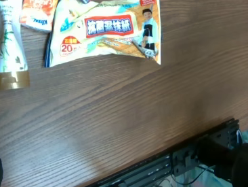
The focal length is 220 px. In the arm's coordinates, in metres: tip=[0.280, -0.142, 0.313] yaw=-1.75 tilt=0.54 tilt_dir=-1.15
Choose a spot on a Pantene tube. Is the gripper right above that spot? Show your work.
Pantene tube: pixel (7, 30)
Where the gripper would land: (30, 77)
Error right in the image ≈ -0.033 m
Error up in the image ≈ 0.075 m
Image right, in the arm's axes = (cos(yaw), sin(yaw)) = (cos(-1.75), sin(-1.75)) = (-0.178, -0.984)
Image up, in the arm's axes = (-sin(yaw), cos(yaw)) = (0.984, -0.178)
Move = error right × image right + error up × image up = -0.033 × (-0.178, -0.984) + 0.075 × (0.984, -0.178) = (0.080, 0.019) m
Target = tip + move = (0.280, -0.142) + (0.080, 0.019) = (0.360, -0.123) m
Distance to move = √(0.080² + 0.019²) = 0.082 m
Lined up (within 0.02 m)? 0.082 ≥ 0.02, so no
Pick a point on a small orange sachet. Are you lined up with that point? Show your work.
Small orange sachet: pixel (39, 3)
Where the gripper would land: (30, 77)
Error right in the image ≈ 0.016 m
Error up in the image ≈ 0.122 m
Image right, in the arm's axes = (cos(yaw), sin(yaw)) = (cos(-1.75), sin(-1.75)) = (-0.178, -0.984)
Image up, in the arm's axes = (-sin(yaw), cos(yaw)) = (0.984, -0.178)
Move = error right × image right + error up × image up = 0.016 × (-0.178, -0.984) + 0.122 × (0.984, -0.178) = (0.117, -0.037) m
Target = tip + move = (0.280, -0.142) + (0.117, -0.037) = (0.397, -0.179) m
Distance to move = √(0.117² + (-0.037)²) = 0.123 m
Lined up (within 0.02 m)? 0.123 ≥ 0.02, so no
